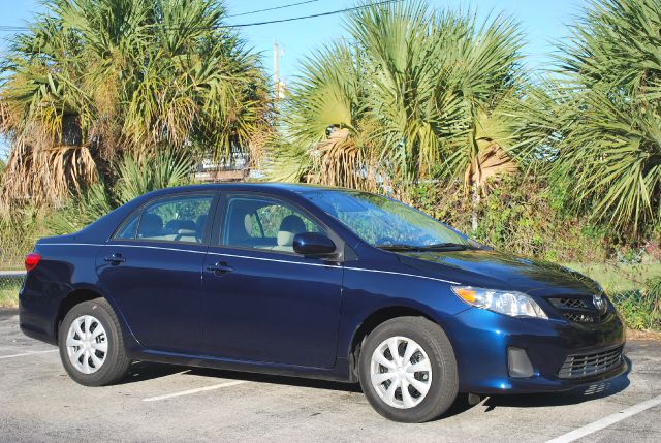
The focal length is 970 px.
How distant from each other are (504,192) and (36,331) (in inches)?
217

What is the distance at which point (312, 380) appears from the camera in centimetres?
776

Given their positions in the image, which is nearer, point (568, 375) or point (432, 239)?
point (568, 375)

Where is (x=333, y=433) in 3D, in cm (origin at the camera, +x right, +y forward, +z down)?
(2, 604, 132)

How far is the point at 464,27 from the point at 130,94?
5.46 metres

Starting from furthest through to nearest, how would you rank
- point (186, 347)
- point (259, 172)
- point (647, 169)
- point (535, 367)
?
point (259, 172)
point (647, 169)
point (186, 347)
point (535, 367)

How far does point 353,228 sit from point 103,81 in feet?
28.5

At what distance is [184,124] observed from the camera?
47.6 feet

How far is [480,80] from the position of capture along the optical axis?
11.8m

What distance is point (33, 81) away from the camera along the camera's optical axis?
15008 mm

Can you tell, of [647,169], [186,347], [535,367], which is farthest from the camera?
[647,169]

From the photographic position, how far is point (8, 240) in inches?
636

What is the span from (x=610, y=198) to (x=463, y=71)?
9.19 ft

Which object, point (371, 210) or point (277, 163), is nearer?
point (371, 210)

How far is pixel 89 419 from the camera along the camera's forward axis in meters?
6.51

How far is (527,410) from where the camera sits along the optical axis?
21.6ft

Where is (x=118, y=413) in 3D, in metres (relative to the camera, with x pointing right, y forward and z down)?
(-1.47, 6.70, 1.33)

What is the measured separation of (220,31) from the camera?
15453 mm

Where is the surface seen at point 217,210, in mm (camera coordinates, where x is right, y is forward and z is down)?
(-867, 7434, -87)

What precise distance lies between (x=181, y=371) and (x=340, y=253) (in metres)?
2.46

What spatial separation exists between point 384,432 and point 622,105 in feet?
17.4

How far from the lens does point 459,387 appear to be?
609cm
